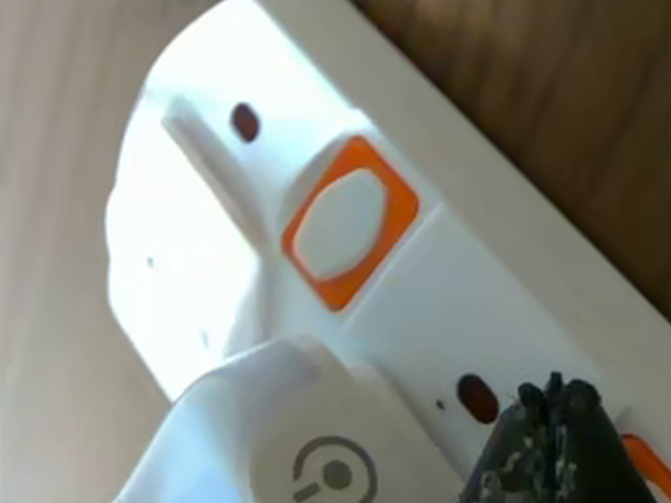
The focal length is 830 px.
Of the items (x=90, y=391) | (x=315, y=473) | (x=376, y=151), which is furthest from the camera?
(x=90, y=391)

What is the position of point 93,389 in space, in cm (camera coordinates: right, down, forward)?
(-7.0, 4.0, 27.5)

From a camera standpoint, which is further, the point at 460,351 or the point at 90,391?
the point at 90,391

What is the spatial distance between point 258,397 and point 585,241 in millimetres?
48

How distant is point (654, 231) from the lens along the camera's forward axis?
0.11 m

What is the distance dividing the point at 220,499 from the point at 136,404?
0.544 ft

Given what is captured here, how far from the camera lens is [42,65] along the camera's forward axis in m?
0.24

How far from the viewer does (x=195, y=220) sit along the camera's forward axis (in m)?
0.14

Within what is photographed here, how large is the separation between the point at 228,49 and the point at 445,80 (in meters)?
0.03

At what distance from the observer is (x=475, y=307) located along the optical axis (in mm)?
105

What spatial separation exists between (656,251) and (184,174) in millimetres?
73

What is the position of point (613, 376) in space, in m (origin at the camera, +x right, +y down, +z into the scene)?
(0.033, 0.015, 0.095)

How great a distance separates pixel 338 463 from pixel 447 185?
3.8 centimetres

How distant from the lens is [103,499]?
0.29 metres

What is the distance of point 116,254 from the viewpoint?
165 mm

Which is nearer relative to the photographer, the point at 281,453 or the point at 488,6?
the point at 281,453

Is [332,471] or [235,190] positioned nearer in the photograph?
[332,471]

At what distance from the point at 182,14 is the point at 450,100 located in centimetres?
7.8

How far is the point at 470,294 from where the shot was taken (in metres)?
0.11

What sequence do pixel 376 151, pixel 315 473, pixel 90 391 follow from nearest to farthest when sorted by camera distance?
pixel 315 473 < pixel 376 151 < pixel 90 391

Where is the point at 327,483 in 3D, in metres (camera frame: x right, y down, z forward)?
(0.000, 0.024, 0.092)

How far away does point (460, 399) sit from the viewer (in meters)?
0.11

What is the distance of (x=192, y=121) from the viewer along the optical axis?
0.446 ft
